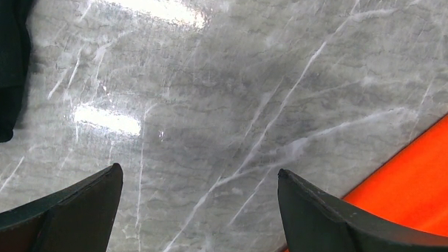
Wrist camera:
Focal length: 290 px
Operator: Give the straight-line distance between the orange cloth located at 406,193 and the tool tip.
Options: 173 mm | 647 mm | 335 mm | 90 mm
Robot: 173 mm
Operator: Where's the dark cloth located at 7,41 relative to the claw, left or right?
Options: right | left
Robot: left
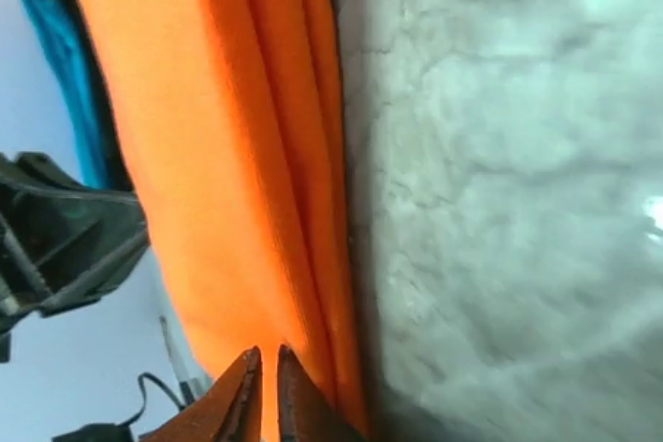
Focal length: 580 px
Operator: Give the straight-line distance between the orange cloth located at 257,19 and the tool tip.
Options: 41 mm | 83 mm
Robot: 83 mm
